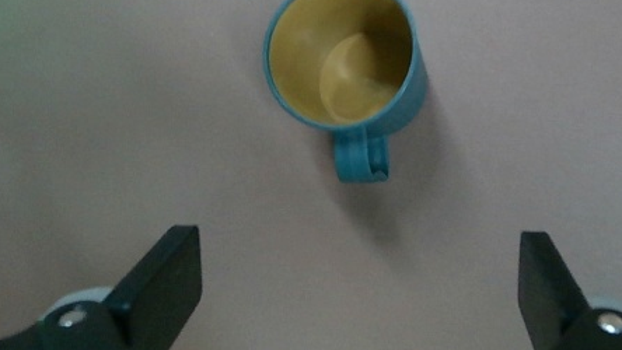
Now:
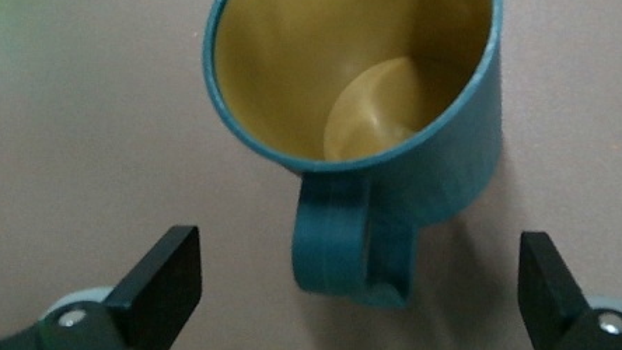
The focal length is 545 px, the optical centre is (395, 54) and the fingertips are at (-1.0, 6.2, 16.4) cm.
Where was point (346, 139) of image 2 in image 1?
[334, 90]
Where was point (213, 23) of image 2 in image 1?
[265, 58]
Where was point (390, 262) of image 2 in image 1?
[376, 158]
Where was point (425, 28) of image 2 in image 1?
[371, 17]
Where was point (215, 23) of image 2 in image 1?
[266, 58]
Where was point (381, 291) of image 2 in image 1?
[377, 175]
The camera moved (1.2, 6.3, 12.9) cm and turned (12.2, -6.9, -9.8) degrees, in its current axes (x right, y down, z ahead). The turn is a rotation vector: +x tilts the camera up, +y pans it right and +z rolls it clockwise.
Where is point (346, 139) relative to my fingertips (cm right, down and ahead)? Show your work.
In image 1: (334, 90)
Lens distortion: small
With the camera's turn undone = (334, 90) rotated by (-12.2, 6.9, 9.8) degrees = (383, 203)
Parallax in y = 203 − 139 = 64 px
Pixels from centre = 203 − 54 = 149 px
Depth = (focal length × move down − pixels from centre × move ahead) ÷ parallax = (545 × 6.3 − 149 × 12.9) ÷ 64 = (3433.5 − 1922.1) ÷ 64 = 1511.4 ÷ 64 = 23.6 cm
Right of the camera = (x − centre x) × depth ÷ focal length = (346 − 395) × 23.6 ÷ 545 = -2.1 cm
Down from the camera = (y − centre y) × depth ÷ focal length = (139 − 54) × 23.6 ÷ 545 = 3.7 cm
Offset = (right, down, depth) − fingertips = (-2.1, 3.7, 23.6) − (-1.0, 6.2, 16.4) = (-1.1, -2.5, 7.2) cm
Between the fingers? no
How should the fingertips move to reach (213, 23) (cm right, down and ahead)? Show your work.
In image 1: (265, 58)
Lens distortion: small
With the camera's turn undone = (265, 58) rotated by (-12.2, 6.9, 9.8) degrees = (322, 157)
Parallax in y = 157 − 23 = 134 px
Pixels from centre = 157 − 54 = 103 px
Depth = (focal length × move down − pixels from centre × move ahead) ÷ parallax = (545 × 6.3 − 103 × 12.9) ÷ 134 = (3433.5 − 1328.7) ÷ 134 = 2104.8 ÷ 134 = 15.7 cm
Right of the camera = (x − centre x) × depth ÷ focal length = (213 − 395) × 15.7 ÷ 545 = -5.2 cm
Down from the camera = (y − centre y) × depth ÷ focal length = (23 − 54) × 15.7 ÷ 545 = -0.9 cm
Offset = (right, down, depth) − fingertips = (-5.2, -0.9, 15.7) − (-1.0, 6.2, 16.4) = (-4.2, -7.1, -0.7) cm
Between the fingers? no
